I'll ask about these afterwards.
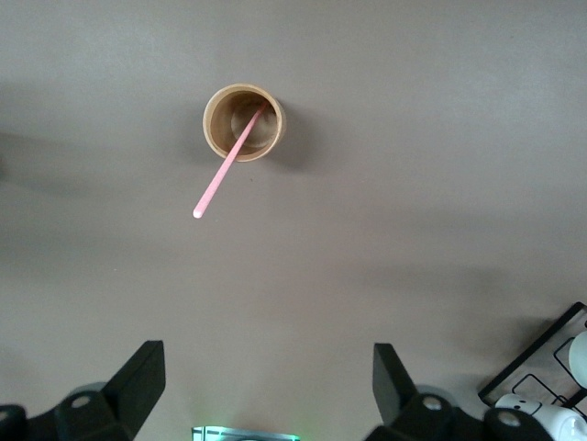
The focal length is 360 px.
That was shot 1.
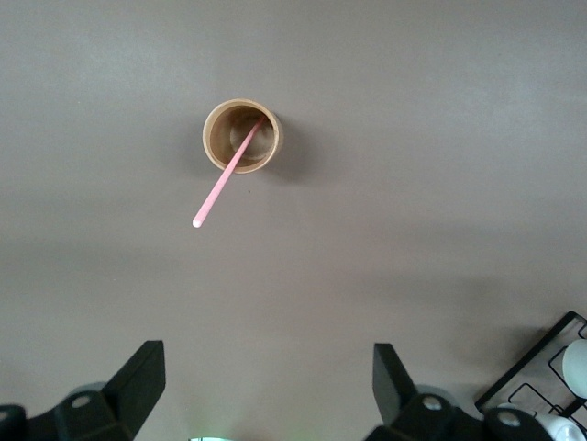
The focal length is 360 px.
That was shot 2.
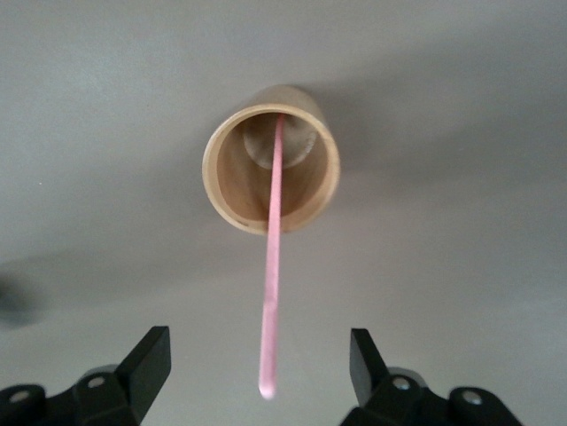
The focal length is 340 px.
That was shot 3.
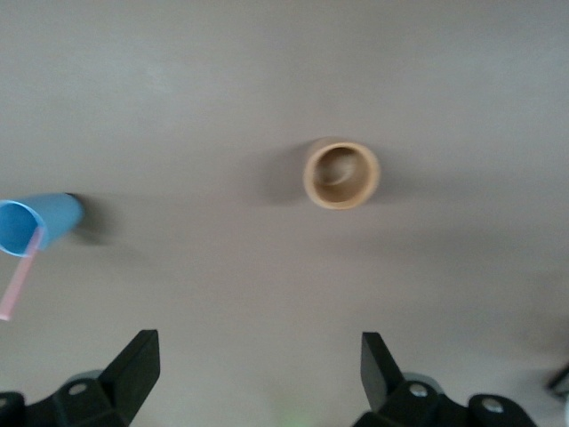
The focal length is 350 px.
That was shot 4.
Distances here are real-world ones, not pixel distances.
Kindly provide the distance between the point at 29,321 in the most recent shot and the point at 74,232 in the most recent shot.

approximately 20.6 cm

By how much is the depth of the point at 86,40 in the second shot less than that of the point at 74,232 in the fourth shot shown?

8.9 cm

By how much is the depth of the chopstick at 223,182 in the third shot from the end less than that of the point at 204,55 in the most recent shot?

12.1 cm

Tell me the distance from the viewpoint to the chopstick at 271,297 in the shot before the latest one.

approximately 18.7 cm

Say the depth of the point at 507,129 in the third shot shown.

approximately 30.8 cm

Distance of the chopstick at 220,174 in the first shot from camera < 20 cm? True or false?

false

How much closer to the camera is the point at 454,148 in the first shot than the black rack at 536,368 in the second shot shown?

8.1 cm

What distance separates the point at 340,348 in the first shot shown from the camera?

approximately 58.3 cm

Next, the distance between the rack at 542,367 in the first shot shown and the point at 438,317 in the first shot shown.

approximately 19.1 cm

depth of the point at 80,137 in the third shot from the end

approximately 51.1 cm

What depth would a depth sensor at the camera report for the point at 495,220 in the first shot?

approximately 51.6 cm

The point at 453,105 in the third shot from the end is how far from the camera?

approximately 48.7 cm

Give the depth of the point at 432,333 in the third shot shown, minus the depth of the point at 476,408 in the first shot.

-19.4 cm

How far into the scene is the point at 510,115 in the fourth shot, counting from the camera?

approximately 49.5 cm

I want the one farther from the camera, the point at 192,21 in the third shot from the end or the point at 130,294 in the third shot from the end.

the point at 130,294 in the third shot from the end

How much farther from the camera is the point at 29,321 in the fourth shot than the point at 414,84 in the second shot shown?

13.8 cm

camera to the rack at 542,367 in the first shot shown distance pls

approximately 56.9 cm

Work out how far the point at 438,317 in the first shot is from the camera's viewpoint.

approximately 56.1 cm

